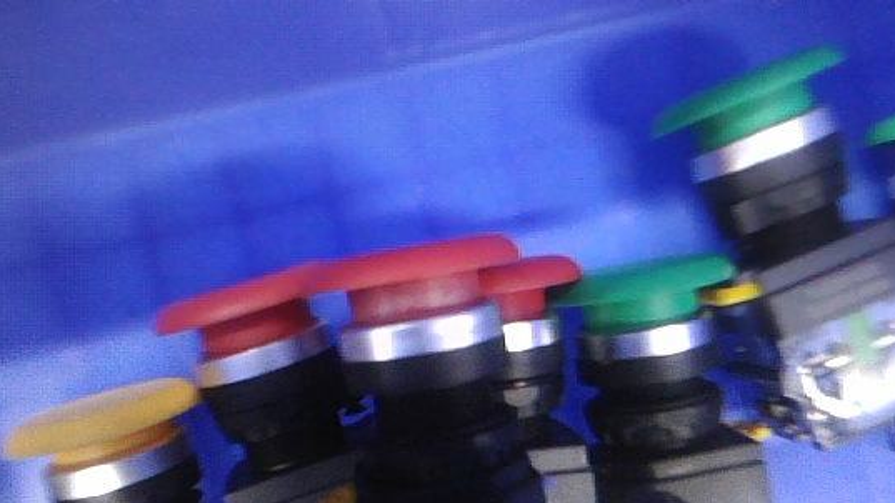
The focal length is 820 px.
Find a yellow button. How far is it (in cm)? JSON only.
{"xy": [109, 425], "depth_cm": 15.1}
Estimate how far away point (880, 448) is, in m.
0.200
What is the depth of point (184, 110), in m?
0.180
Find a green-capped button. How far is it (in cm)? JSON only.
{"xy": [735, 109], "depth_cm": 16.2}
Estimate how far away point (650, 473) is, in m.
0.165
